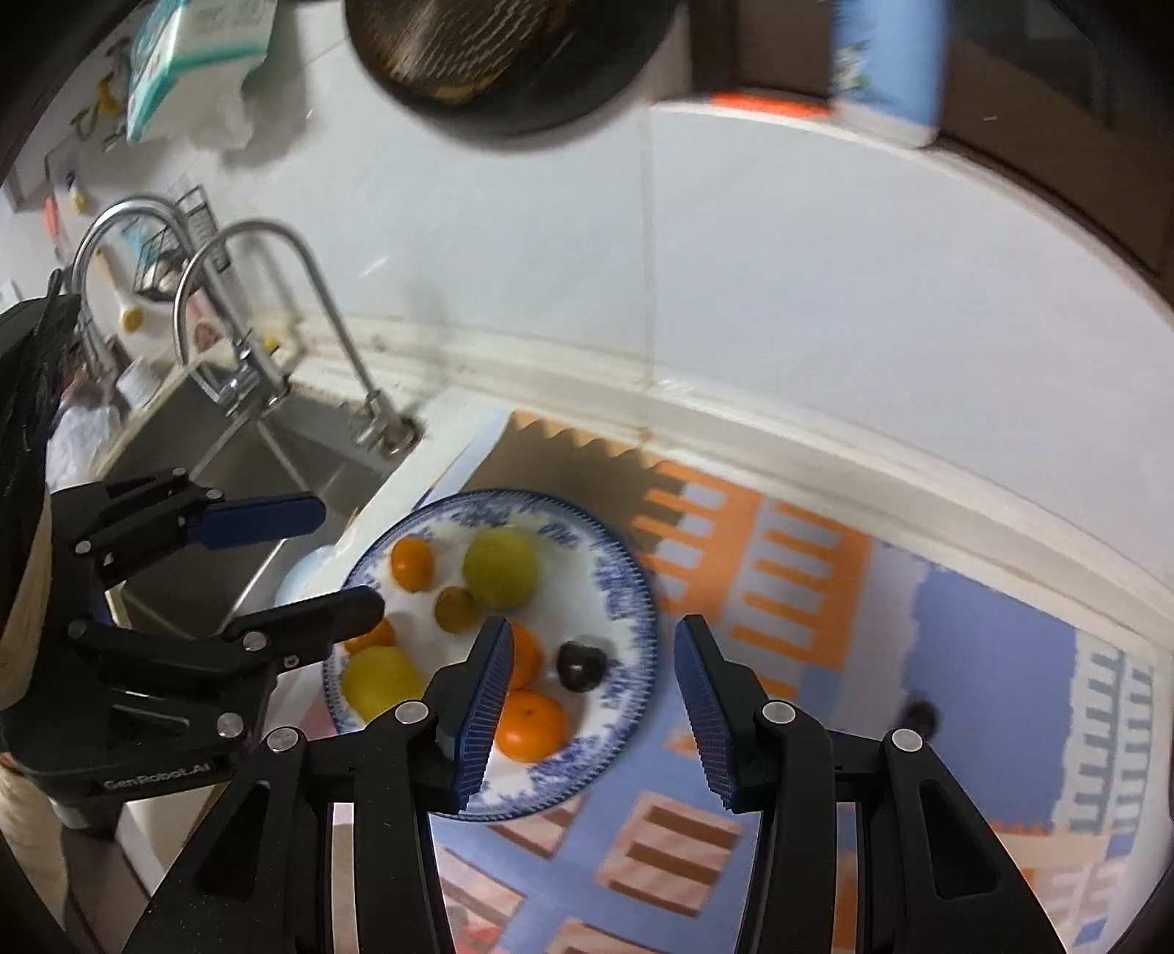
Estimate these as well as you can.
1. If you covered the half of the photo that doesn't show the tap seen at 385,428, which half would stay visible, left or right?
Left.
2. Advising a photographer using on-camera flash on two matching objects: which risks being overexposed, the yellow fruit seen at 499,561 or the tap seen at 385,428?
The yellow fruit.
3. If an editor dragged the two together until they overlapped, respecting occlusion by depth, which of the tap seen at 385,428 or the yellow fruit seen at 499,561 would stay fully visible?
The yellow fruit.
